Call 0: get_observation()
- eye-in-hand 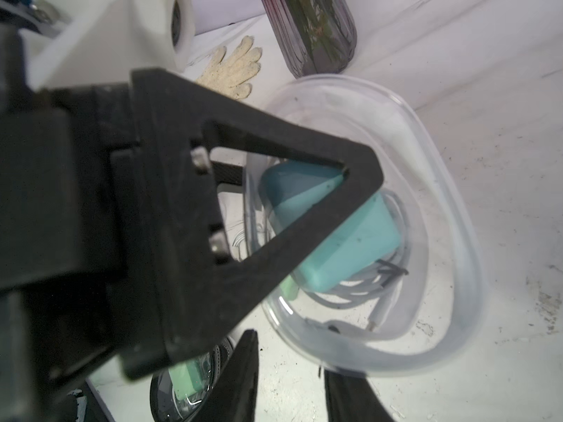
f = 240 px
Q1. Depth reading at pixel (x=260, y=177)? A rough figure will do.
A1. 0.09 m

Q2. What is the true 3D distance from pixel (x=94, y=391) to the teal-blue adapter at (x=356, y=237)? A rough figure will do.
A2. 0.52 m

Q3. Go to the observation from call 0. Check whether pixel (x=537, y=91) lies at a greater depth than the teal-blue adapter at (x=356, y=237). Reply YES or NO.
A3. YES

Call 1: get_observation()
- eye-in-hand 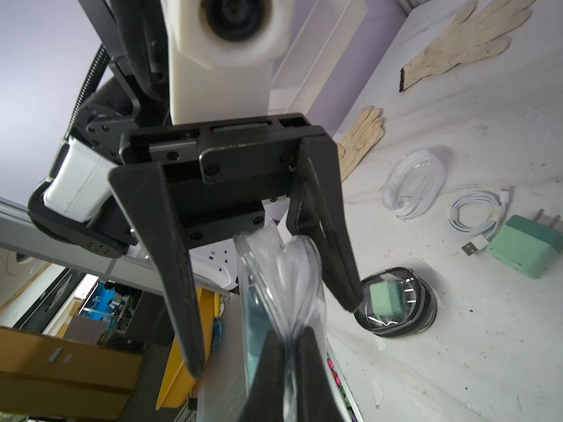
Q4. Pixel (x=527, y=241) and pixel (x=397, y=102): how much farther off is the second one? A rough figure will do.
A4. 0.30 m

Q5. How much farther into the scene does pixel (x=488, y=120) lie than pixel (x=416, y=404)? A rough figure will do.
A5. 0.06 m

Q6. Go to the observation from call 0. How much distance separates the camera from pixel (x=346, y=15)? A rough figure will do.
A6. 0.29 m

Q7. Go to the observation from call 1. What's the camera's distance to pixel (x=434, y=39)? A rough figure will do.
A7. 0.51 m

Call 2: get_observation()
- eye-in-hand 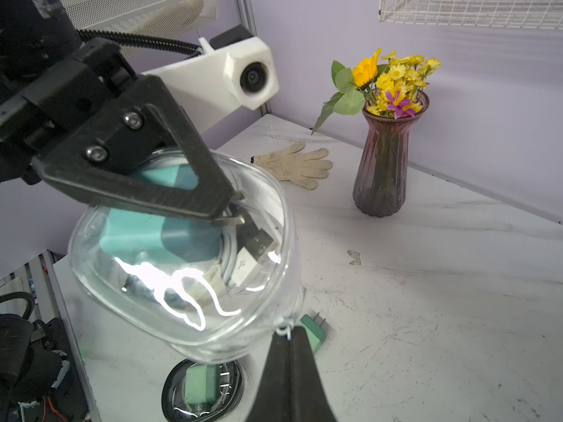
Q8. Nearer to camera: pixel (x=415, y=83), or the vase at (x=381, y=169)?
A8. Pixel (x=415, y=83)

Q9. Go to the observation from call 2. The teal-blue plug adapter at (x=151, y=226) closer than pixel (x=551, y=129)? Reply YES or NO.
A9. YES

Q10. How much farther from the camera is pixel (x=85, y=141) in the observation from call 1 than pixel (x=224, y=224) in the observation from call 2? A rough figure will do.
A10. 0.13 m

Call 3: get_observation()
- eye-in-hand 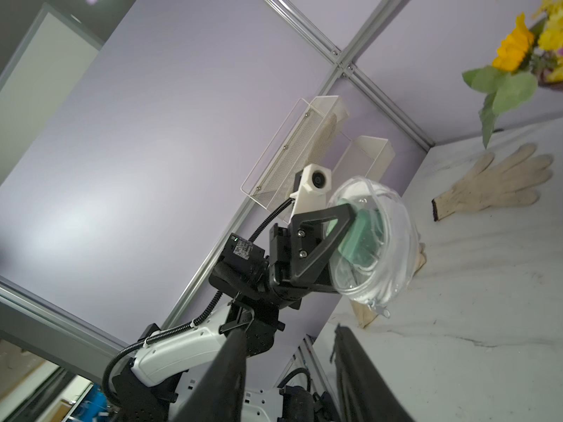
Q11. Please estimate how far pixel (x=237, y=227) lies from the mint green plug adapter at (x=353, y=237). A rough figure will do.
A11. 0.56 m

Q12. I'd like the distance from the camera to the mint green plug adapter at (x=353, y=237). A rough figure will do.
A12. 0.19 m

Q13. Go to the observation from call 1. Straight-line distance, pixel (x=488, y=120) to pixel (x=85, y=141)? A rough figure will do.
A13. 0.51 m

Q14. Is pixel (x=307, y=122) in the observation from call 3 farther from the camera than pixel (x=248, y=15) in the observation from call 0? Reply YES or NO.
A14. YES

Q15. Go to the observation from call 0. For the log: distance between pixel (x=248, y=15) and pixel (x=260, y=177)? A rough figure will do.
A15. 0.59 m

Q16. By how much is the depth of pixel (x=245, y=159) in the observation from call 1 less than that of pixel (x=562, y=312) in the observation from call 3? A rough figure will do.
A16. 0.18 m

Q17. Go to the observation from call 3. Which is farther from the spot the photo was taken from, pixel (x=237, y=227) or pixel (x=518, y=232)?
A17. Pixel (x=237, y=227)

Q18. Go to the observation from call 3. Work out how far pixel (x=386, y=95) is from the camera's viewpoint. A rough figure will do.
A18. 0.74 m

